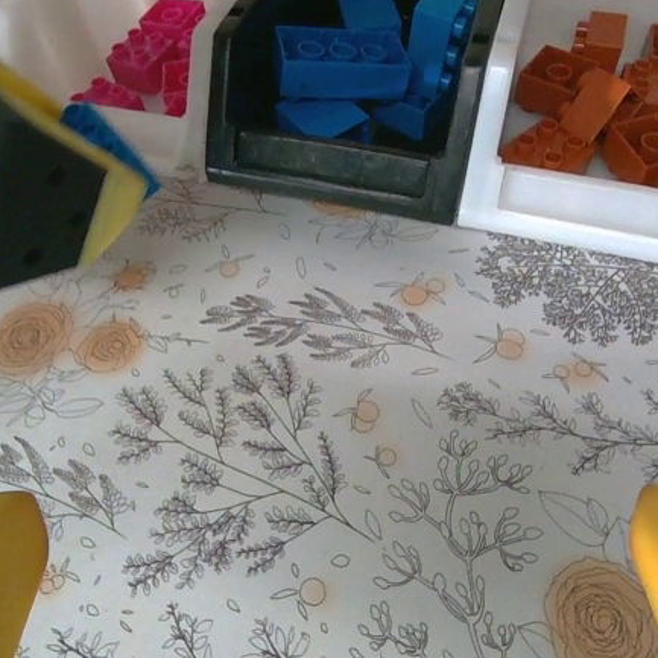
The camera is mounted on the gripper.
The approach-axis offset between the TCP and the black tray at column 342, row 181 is 198mm.
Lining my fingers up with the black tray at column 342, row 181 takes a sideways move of 6mm to the right.
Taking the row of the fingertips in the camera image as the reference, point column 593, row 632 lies below it.
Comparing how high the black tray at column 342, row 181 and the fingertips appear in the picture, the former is higher.
